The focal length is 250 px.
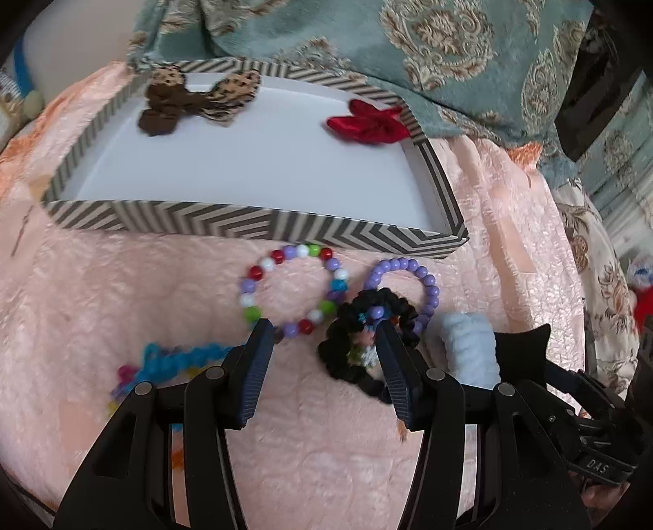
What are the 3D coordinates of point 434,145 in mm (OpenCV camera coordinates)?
(149, -162, 285)

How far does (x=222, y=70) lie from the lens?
0.698 feet

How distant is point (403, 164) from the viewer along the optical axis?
24.3 centimetres

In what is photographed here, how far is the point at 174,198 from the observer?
15.7 centimetres

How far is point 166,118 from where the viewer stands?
168 mm

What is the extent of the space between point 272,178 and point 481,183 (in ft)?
0.787

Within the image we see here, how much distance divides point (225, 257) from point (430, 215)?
0.175 meters

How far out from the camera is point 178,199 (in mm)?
157

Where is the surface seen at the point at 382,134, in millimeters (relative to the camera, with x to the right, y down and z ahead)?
(60, -135, 227)

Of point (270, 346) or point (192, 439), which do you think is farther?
point (270, 346)

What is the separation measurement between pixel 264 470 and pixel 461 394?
109 mm

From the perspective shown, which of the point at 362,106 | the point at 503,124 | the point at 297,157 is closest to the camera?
the point at 297,157

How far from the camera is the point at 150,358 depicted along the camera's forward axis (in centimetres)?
10.8

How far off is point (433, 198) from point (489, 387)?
0.547ft

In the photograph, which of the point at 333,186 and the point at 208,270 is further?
the point at 333,186

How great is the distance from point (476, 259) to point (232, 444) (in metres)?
0.248

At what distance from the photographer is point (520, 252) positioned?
0.808 ft

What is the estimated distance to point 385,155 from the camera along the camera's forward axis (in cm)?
24.1

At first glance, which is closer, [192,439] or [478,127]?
[192,439]

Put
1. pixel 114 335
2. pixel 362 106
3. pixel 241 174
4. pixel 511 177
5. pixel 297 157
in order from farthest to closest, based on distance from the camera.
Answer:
pixel 511 177
pixel 362 106
pixel 297 157
pixel 241 174
pixel 114 335

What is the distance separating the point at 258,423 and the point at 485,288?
0.707 ft

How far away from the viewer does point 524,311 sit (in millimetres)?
179

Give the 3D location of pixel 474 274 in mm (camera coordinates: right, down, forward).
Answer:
(141, 7, 204)
